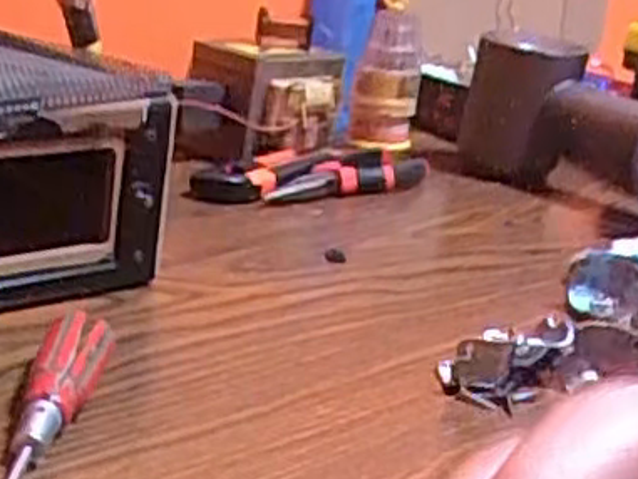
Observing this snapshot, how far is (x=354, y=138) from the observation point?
2.647 ft

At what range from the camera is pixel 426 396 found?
45.3cm

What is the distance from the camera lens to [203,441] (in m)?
0.39

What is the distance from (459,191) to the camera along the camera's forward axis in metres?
0.77

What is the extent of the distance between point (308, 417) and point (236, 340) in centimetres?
7.0

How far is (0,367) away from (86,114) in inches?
4.64

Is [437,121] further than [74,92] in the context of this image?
Yes

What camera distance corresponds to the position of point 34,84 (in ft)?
1.45

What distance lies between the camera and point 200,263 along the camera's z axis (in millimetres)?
562

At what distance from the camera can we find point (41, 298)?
1.539 ft

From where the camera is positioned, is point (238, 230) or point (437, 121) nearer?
point (238, 230)

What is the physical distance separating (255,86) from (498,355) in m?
0.34

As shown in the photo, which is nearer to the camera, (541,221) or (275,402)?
(275,402)

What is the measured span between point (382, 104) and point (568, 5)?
338 mm

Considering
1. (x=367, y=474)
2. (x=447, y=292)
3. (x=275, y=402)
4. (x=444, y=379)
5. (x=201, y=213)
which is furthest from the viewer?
(x=201, y=213)

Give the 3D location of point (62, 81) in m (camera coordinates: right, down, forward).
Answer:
(-0.110, -0.069, 0.454)

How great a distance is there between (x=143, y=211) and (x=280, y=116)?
0.874 feet

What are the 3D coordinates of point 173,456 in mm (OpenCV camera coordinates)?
(-51, 77, 371)

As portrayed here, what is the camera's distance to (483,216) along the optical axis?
2.377ft

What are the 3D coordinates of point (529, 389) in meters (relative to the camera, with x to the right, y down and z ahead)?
(0.089, 0.064, 0.468)

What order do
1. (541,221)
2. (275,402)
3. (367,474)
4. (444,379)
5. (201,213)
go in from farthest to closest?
(541,221)
(201,213)
(444,379)
(275,402)
(367,474)

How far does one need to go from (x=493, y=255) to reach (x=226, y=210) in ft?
0.53

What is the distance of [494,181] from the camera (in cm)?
79.8
